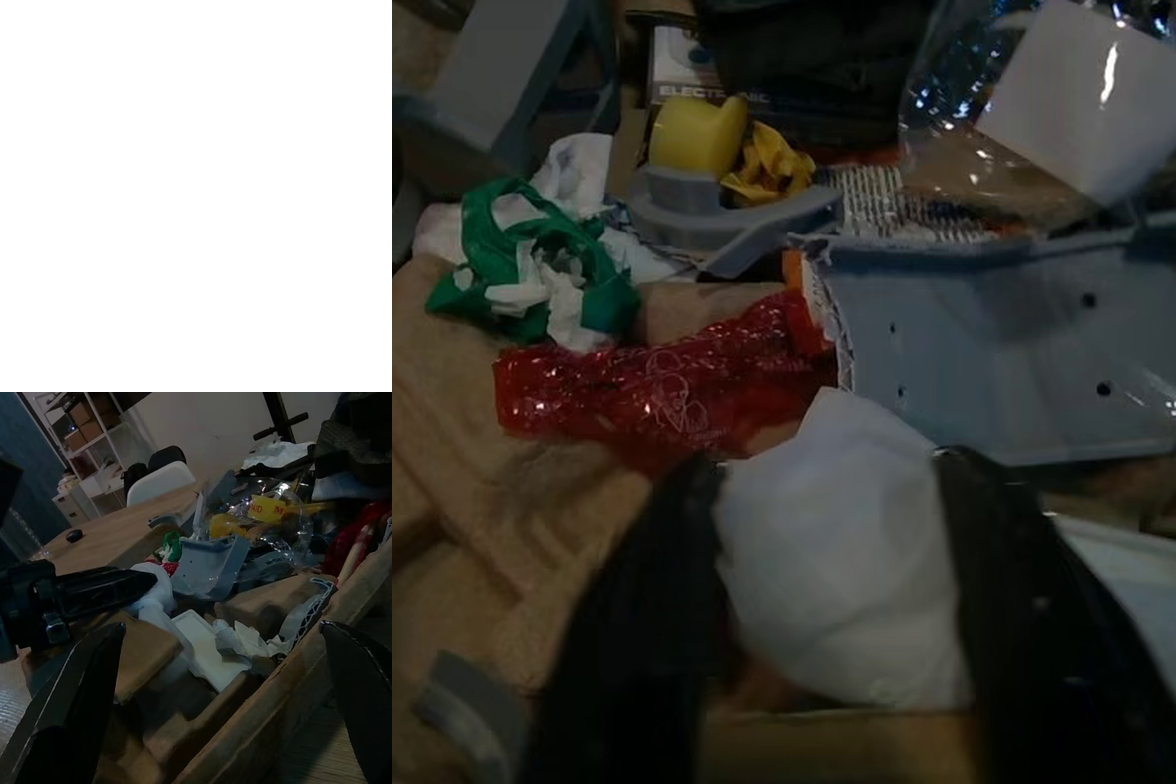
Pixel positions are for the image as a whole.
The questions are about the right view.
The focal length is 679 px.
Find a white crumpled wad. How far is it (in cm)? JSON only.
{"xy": [847, 557], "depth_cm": 9.4}
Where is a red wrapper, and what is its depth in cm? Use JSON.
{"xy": [653, 389], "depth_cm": 14.2}
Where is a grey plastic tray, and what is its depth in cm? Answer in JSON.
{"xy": [1030, 356], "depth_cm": 14.7}
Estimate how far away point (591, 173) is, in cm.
17.6
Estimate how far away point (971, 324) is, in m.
0.15
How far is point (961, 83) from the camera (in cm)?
15.9
